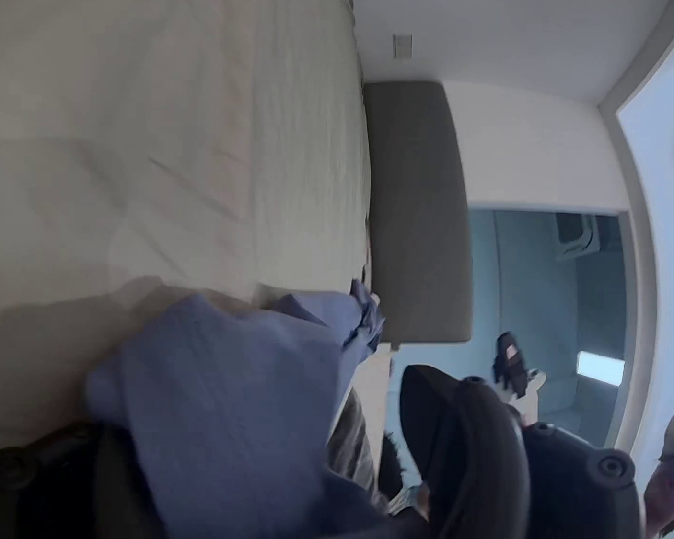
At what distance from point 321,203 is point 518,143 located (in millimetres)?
1549

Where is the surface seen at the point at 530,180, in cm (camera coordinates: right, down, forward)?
(109.1, -46.5, 122.7)

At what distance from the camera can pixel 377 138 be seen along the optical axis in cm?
131.0

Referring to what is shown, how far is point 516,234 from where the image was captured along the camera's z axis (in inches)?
174.68

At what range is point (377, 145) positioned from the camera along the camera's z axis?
1.305 m

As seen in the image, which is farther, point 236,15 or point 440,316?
point 440,316

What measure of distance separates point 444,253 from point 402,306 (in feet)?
1.018

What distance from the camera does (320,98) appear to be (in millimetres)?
339

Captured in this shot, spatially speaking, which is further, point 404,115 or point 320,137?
point 404,115

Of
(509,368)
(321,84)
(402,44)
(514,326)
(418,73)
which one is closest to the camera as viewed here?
(321,84)

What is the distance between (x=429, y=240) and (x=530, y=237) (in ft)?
15.071

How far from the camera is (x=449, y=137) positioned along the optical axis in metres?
1.256

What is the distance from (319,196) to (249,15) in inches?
9.30

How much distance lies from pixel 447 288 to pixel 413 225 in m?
0.324

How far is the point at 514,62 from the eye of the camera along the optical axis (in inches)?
41.97

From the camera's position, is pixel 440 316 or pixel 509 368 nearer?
pixel 509 368

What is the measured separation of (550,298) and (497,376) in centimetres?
536.9

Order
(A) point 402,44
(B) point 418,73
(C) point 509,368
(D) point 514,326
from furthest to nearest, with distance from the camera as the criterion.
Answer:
(D) point 514,326 > (B) point 418,73 > (A) point 402,44 > (C) point 509,368

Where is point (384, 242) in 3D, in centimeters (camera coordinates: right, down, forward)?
(21.8, -12.1, 123.6)

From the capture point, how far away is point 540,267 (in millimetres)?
4291

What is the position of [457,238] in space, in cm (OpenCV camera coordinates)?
(56.1, -13.5, 119.1)

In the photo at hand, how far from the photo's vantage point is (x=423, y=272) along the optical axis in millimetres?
1193

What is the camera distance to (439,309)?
3.815ft
